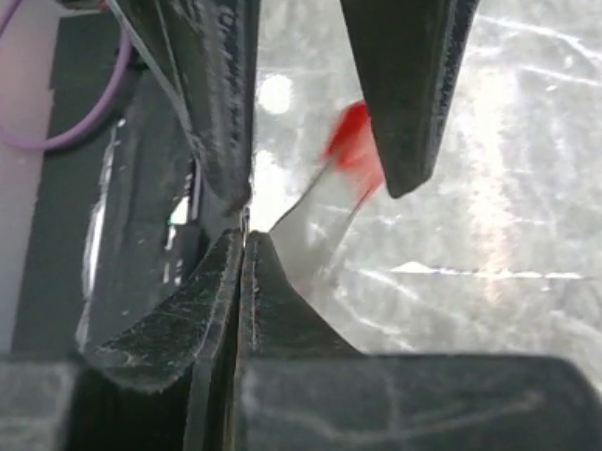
How far does the surface at (269, 59) lie from the point of view of this shot? Measure in cm. Round it. Tell me briefly.
Answer: 44 centimetres from the camera.
distance from camera to the surface at (64, 31)? Measure in cm. Round it. Answer in a sentence.
Answer: It's about 47 centimetres away.
Which is closer to the camera if you compare the surface at (185, 327) and the surface at (273, 20)? Tell me briefly.
Answer: The surface at (185, 327), it seems.
how far away is the surface at (391, 259) from the camera in this shot
Measure in cm. Round it. Tell me briefly.
Answer: 40 centimetres.
Camera distance of the surface at (340, 73)? Measure in cm. Round it. Tell me briefly.
Answer: 43 centimetres.
What's the length of the vector from the surface at (185, 327) to the surface at (64, 31)? Measure in cm. Round it. Tell me briefly.
Answer: Approximately 45 centimetres.
How far away does the surface at (557, 237) sit from the point where this was shot? Measure in cm. Round it. Tell me briefly.
Answer: Looks like 39 centimetres.
How far off is the surface at (340, 73) from the surface at (391, 259)? Measure in cm. Round it. Answer in a sentence.
Answer: It's about 14 centimetres.
